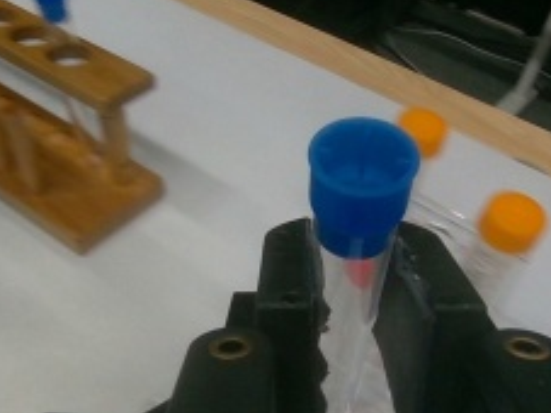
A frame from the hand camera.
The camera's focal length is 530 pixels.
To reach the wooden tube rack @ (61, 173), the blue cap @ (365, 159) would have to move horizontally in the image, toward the left.
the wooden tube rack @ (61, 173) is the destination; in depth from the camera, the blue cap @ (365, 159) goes farther
